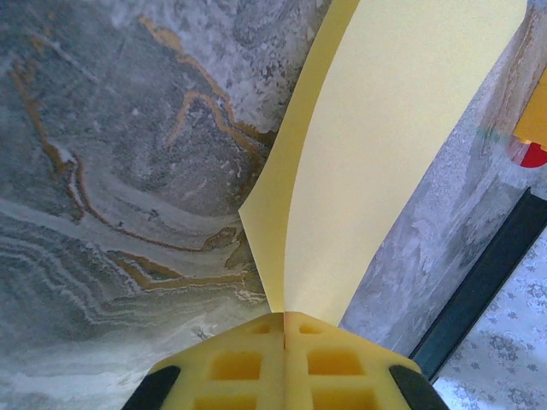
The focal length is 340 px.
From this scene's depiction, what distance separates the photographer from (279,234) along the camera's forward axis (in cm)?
9.2

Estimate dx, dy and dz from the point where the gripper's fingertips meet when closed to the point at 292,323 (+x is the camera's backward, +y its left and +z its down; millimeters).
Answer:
(12, -2, -6)

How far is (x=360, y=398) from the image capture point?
5.8 cm

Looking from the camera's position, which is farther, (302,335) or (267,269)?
(267,269)

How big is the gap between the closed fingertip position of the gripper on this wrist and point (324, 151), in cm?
5.2

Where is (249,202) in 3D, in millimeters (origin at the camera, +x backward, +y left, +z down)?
(-87, 7, -1)

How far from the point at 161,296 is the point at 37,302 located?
0.090 feet

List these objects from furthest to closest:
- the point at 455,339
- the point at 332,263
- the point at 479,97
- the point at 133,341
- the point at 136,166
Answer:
the point at 455,339, the point at 479,97, the point at 332,263, the point at 133,341, the point at 136,166

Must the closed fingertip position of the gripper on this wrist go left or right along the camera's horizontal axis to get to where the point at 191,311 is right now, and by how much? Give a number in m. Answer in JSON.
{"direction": "left", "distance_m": 0.026}

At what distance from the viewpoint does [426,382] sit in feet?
0.187

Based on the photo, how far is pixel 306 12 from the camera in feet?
0.231

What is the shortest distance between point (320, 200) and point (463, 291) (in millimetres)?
475

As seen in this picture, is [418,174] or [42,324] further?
[418,174]

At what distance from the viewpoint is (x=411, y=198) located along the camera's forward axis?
170mm

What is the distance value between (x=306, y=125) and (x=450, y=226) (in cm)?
22.4

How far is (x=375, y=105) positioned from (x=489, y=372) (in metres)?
0.670

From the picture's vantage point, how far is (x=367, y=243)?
0.500 feet

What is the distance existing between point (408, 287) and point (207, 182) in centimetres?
24.0

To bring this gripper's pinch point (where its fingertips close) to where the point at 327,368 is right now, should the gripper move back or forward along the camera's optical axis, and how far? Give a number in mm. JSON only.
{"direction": "back", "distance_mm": 22}

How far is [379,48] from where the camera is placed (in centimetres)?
8.9

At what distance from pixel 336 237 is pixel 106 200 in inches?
3.39

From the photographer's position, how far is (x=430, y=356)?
499 mm

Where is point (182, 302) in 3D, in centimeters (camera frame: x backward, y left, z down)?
(-9.0, 2.6, 2.6)

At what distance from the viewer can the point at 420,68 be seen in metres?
0.110

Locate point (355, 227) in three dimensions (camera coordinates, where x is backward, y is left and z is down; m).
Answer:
(-0.136, -0.032, 0.009)

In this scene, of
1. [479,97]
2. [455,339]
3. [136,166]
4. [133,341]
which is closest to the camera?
[136,166]

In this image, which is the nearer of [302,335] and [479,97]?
[302,335]
